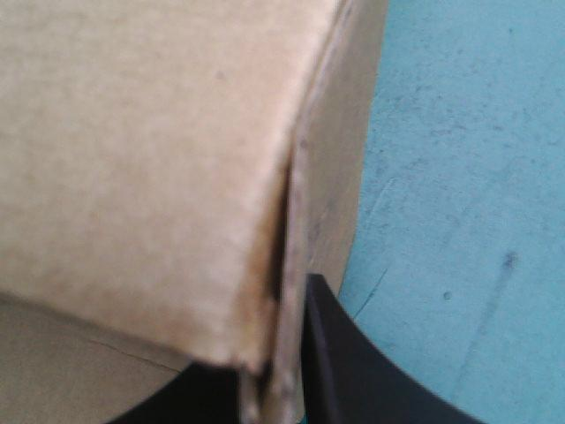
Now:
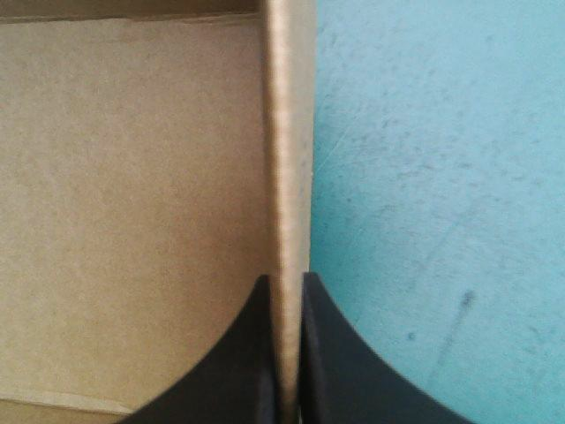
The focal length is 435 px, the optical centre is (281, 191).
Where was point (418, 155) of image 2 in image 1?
[450, 117]
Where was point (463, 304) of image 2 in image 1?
[505, 265]
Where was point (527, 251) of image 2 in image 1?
out of view
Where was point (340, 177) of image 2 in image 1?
[373, 131]
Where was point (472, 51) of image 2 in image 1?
[497, 38]
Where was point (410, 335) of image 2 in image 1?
[446, 295]
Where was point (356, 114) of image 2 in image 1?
[391, 79]
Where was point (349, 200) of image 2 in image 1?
[381, 152]
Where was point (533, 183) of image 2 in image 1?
out of view
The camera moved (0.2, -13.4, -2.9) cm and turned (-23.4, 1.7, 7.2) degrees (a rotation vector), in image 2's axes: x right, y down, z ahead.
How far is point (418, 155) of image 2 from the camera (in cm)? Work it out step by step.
In image 1: (450, 117)
Lens distortion: small
Corrected for the turn = (450, 117) rotated by (23.4, -1.7, -7.2) degrees = (440, -115)
Parallax in y = -115 - 155 = -270 px
Pixels from centre = -115 - 191 = -306 px
Depth = (focal length * move down - pixels from centre * move ahead) / parallax = (435 * (-13.4) - (-306) * (-2.9)) / (-270) = (-5829 - 887.4) / (-270) = -6716.4 / (-270) = 24.9 cm
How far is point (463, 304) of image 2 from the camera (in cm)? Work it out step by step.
In image 1: (505, 265)
Lens distortion: small
Corrected for the turn = (505, 265) rotated by (23.4, -1.7, -7.2) degrees = (491, 56)
Parallax in y = 56 - 304 = -248 px
Pixels from centre = 56 - 191 = -135 px
Depth = (focal length * move down - pixels from centre * move ahead) / parallax = (435 * (-13.4) - (-135) * (-2.9)) / (-248) = (-5829 - 391.5) / (-248) = -6220.5 / (-248) = 25.1 cm
